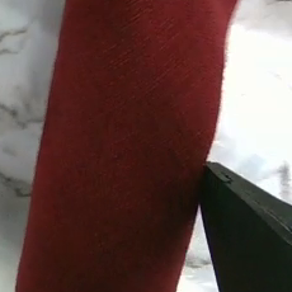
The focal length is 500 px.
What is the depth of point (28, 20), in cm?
17.8
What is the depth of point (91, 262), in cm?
14.3
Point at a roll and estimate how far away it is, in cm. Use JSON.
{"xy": [131, 184], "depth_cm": 14.0}
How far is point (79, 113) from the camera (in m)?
0.143
